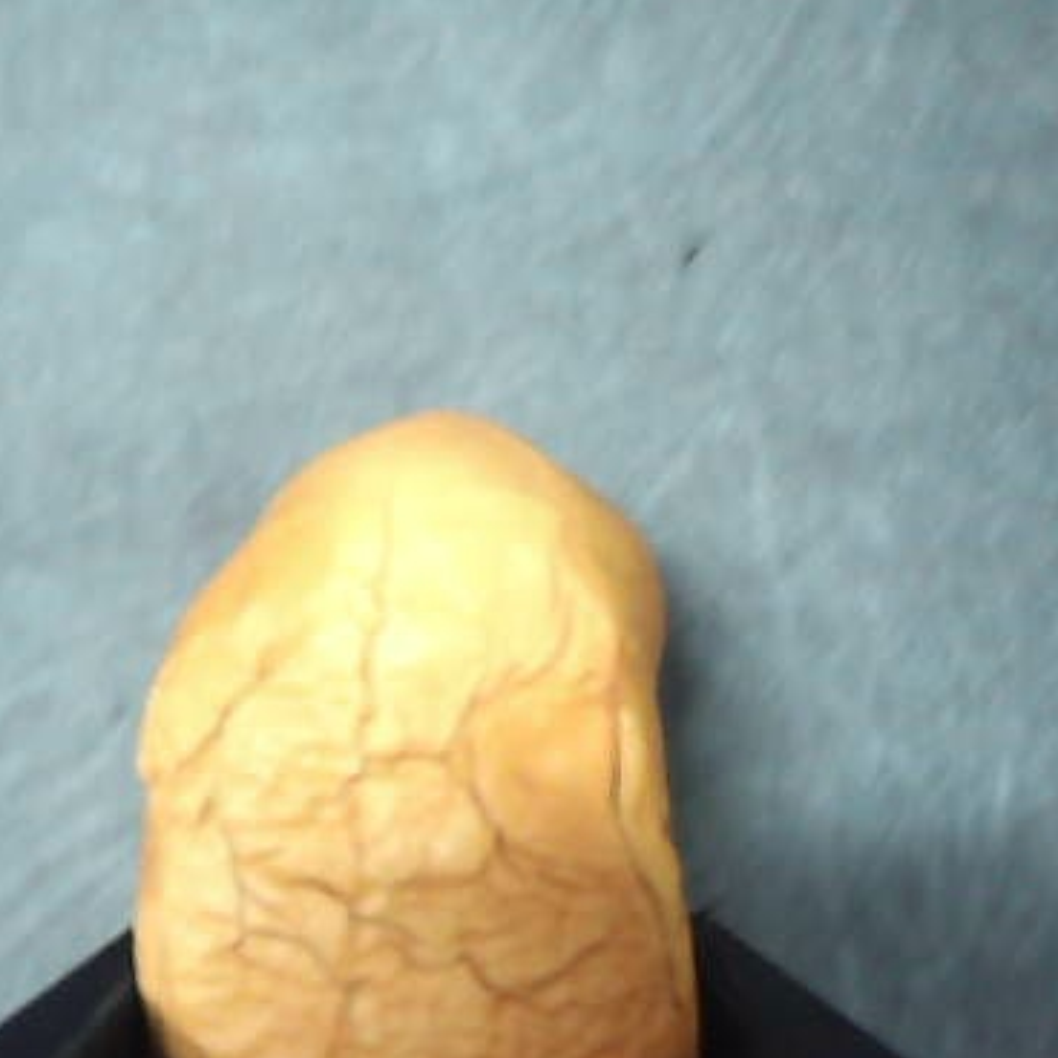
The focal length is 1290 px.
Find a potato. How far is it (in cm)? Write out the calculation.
Location: (409, 921)
Edges: (142, 881), (682, 881)
Size in the image = 682 - 142 = 540 px
Real size ≈ 4.3 cm
Distance from the camera = focal length · real size / size in the image = 1290 · 4.3 / 540 = 10.3 cm
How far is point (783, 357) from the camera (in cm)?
15.7
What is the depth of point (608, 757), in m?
0.10
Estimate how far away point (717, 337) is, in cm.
15.7
